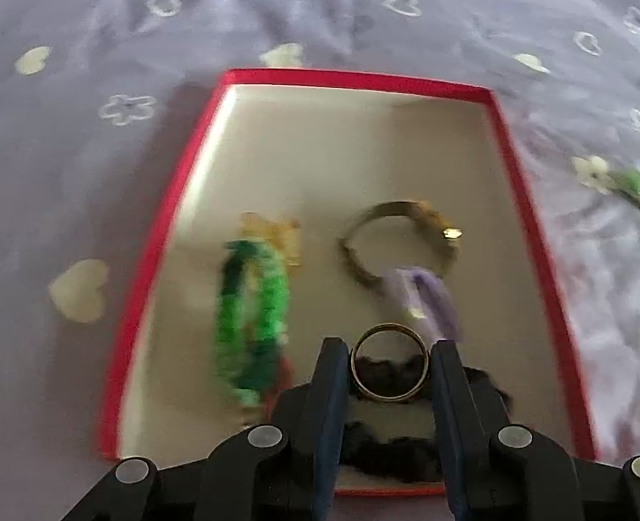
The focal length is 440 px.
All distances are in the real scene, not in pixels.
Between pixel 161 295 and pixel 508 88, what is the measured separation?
1.095ft

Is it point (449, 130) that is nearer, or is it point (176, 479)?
point (176, 479)

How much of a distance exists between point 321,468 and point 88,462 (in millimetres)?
153

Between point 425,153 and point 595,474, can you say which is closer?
point 595,474

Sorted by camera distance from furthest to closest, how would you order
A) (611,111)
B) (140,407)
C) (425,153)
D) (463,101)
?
(611,111) → (463,101) → (425,153) → (140,407)

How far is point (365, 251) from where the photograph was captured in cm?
25.5

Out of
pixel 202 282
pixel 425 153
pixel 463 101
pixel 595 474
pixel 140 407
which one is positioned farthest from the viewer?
pixel 463 101

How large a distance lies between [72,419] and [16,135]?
0.751 feet

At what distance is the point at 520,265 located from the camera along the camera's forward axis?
0.810 ft

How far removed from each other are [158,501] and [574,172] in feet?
1.149

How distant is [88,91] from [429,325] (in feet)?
1.031

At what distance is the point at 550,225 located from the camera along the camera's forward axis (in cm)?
27.4

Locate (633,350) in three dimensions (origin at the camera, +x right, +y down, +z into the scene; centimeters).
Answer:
(18.5, 5.7, 21.4)

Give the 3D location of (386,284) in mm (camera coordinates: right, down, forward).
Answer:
(33, 12, 221)

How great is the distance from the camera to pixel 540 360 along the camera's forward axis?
207 mm

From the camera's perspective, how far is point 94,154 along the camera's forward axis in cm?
27.8

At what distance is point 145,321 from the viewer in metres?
0.211

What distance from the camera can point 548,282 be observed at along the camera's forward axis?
215mm

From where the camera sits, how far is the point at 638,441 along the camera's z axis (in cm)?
17.8

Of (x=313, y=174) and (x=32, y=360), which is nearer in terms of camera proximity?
(x=32, y=360)

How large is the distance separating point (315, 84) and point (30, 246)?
0.240 metres

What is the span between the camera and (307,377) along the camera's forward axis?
0.208 metres

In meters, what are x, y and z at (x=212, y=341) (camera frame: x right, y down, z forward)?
(-0.055, 0.041, 0.220)
